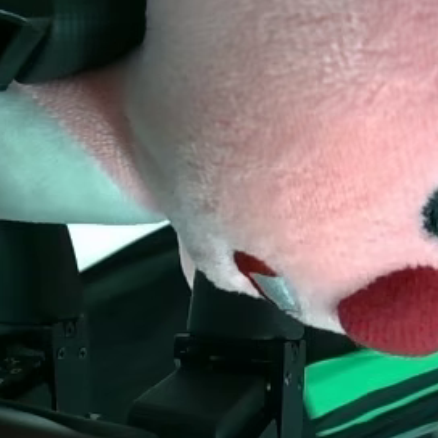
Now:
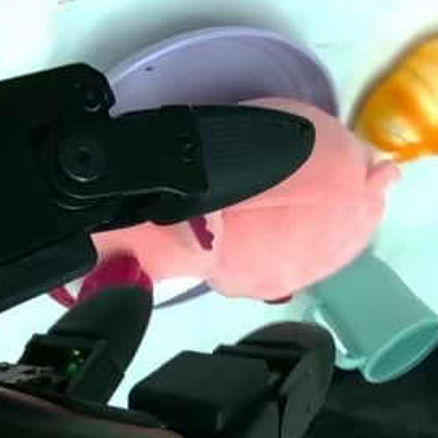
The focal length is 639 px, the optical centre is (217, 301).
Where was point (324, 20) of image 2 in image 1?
out of view
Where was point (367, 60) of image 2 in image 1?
out of view
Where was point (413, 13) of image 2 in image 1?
out of view
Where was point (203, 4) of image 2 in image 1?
out of view
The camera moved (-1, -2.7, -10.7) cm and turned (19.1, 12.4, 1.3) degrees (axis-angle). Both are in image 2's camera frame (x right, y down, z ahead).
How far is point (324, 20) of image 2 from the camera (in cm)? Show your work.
In image 1: out of view, so can't triangulate
Depth by eye ≈ 35.4 cm
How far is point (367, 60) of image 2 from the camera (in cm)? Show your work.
In image 1: out of view, so can't triangulate
Depth by eye ≈ 39.5 cm
